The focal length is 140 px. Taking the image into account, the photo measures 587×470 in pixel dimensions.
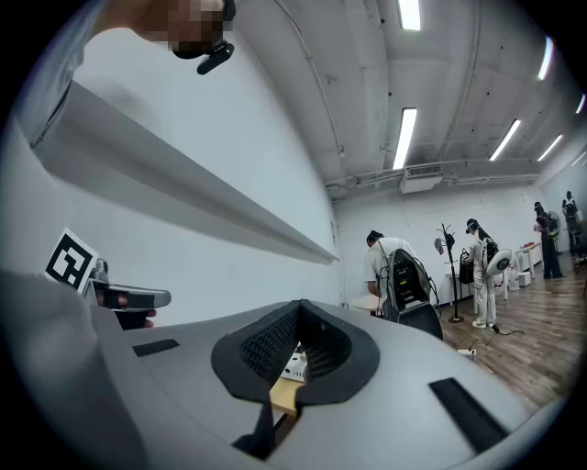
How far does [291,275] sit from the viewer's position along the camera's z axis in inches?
44.18

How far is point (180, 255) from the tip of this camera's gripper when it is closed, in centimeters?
47.9

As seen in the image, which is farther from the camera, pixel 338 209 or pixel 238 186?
pixel 338 209

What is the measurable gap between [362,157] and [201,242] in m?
2.861

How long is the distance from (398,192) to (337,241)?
2069 mm

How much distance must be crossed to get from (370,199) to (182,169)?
3791 mm

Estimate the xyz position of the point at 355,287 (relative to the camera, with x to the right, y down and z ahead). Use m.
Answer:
(1.367, 1.283, 2.962)

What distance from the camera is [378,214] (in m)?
3.142

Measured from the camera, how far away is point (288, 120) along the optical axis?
130.4 cm

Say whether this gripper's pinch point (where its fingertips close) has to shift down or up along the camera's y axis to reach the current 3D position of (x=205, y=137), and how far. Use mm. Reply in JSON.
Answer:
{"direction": "up", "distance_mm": 371}

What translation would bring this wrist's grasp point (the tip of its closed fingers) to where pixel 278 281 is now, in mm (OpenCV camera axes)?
(-120, 285, 821)

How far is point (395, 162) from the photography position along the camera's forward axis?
192.9cm

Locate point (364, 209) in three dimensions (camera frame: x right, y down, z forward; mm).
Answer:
(1737, -587, 3315)

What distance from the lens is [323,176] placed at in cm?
269.4

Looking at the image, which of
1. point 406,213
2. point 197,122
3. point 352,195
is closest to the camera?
point 197,122

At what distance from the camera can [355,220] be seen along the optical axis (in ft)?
11.025

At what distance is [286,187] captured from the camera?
92.7cm

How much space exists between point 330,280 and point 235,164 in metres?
2.432

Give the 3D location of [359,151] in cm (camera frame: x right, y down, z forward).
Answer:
(115.8, -147.9, 220.0)

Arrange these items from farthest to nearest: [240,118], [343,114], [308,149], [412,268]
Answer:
[308,149] → [343,114] → [412,268] → [240,118]

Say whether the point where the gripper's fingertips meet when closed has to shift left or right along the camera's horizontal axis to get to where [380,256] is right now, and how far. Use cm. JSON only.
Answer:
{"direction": "right", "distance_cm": 71.8}

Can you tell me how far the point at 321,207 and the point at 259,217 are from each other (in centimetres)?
143.9

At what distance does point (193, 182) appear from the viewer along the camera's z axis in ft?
1.354

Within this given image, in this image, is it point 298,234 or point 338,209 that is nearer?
point 298,234

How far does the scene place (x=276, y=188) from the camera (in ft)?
2.570

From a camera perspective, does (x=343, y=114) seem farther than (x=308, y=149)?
No

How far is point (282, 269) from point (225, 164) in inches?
31.32
